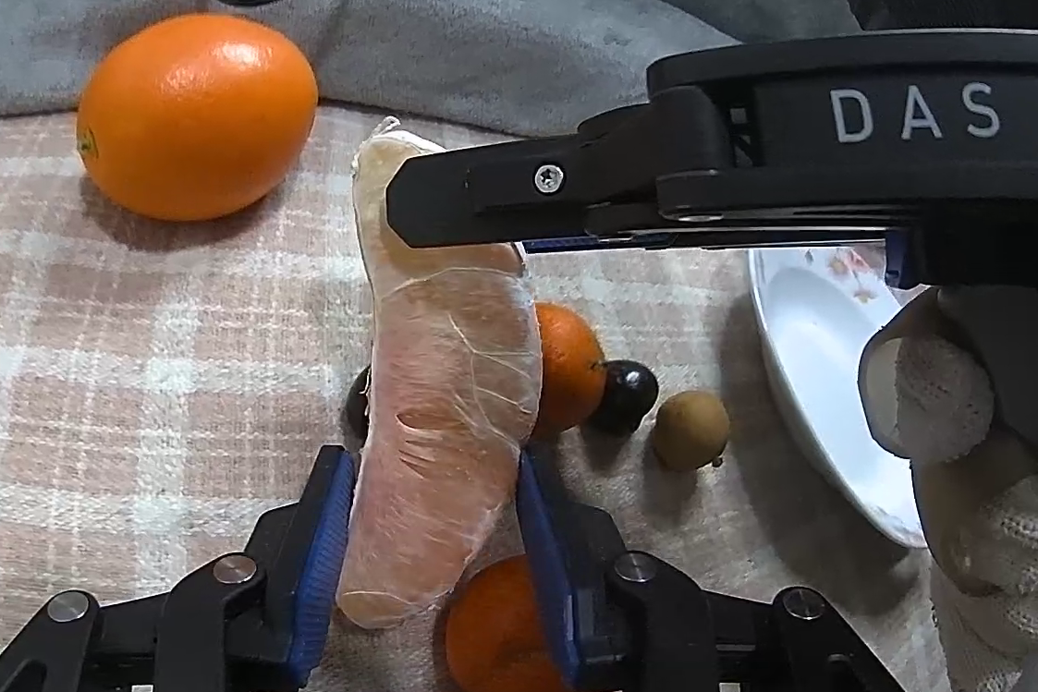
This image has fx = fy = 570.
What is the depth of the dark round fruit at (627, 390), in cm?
18.5
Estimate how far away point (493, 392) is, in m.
0.119
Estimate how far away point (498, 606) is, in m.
0.111
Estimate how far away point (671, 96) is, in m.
0.061
